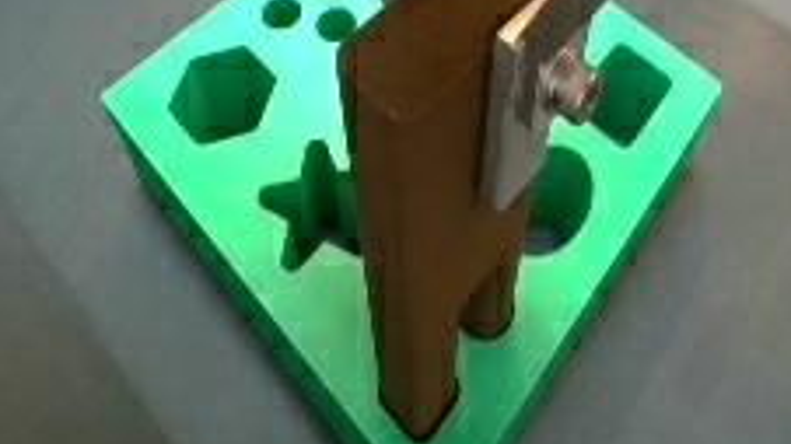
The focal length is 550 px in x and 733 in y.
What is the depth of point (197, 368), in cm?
26.3
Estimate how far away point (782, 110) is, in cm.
35.4
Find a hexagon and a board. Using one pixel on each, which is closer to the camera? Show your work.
Hexagon: pixel (222, 99), depth ~ 30.3 cm
Board: pixel (204, 159), depth ~ 25.5 cm
Comparison: 25.5 < 30.3
Closer: board
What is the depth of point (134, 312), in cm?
27.4
